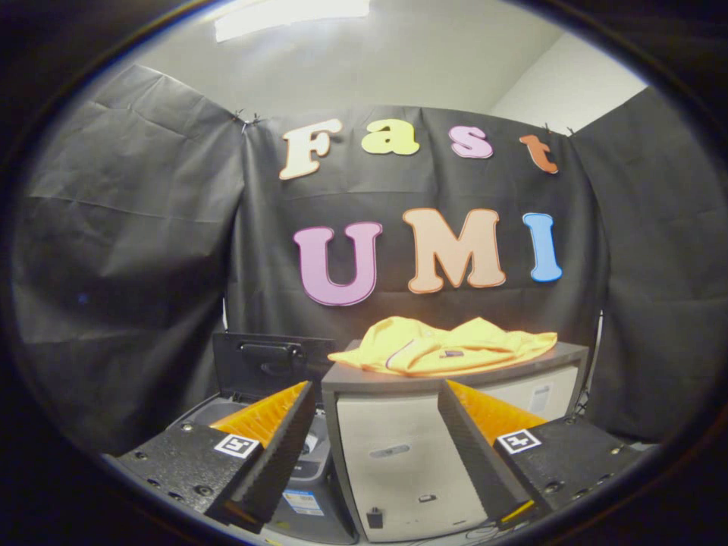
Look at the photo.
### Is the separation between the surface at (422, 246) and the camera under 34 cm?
No.

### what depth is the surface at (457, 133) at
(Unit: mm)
It's roughly 813 mm from the lens.

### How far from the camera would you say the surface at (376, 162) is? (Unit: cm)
About 79.8 cm.

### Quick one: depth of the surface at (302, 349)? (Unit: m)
I'd estimate 0.534 m.

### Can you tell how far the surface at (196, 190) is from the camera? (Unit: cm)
That's 60.9 cm.

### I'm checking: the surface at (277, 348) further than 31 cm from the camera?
Yes.

